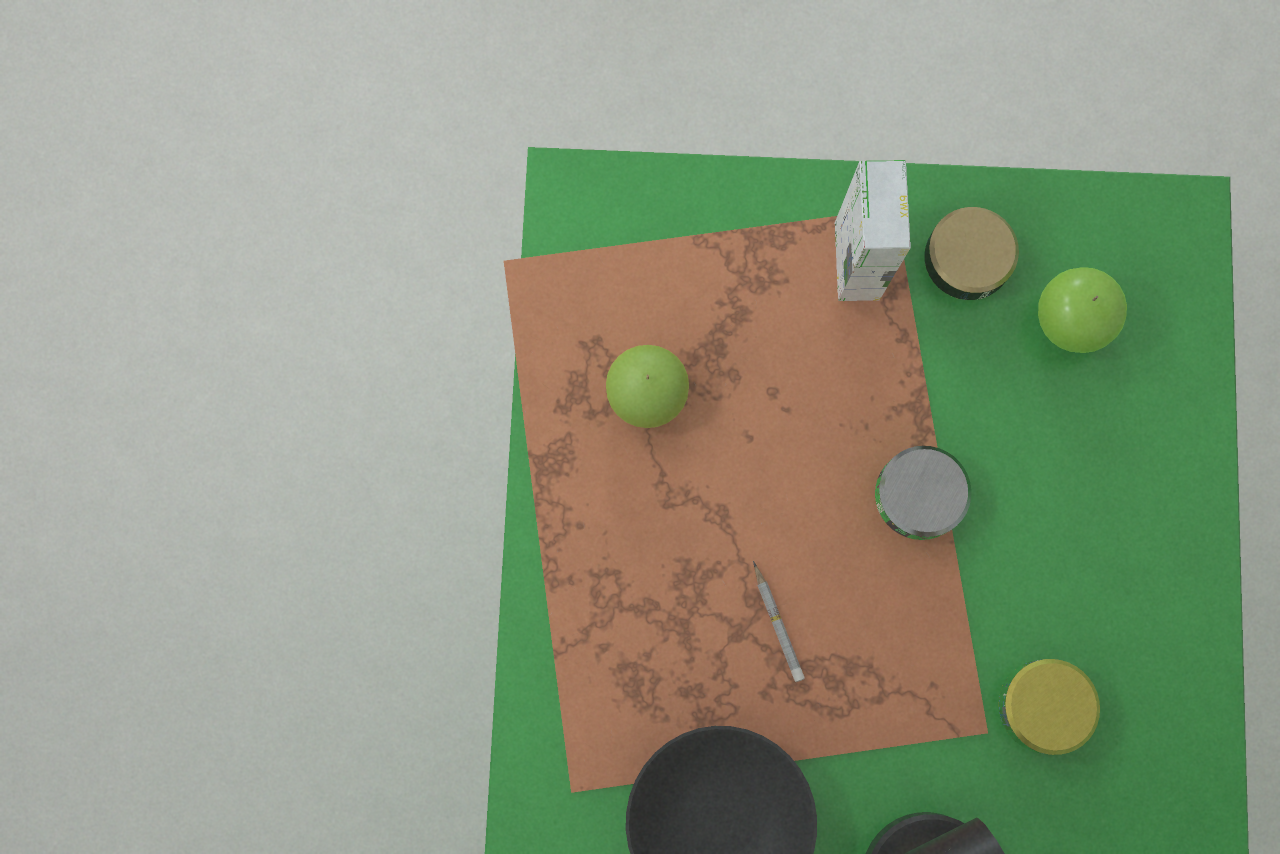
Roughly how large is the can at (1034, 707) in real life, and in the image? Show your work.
Physical size ≈ 8.9 cm
Edge pixels: (999, 707), (1099, 707)
Size in the image = 1099 - 999 = 100 px
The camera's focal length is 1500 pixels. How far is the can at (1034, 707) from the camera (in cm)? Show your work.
Distance from the camera = focal length * physical size / size in the image = 1500 * 8.9 / 100 = 133.5 cm
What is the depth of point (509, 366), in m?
2.252
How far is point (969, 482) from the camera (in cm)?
138.5
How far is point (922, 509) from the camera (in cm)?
137.8
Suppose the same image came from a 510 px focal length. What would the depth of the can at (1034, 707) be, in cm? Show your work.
Distance from the camera = focal length * physical size / size in the image = 510 * 8.9 / 100 = 45.4 cm
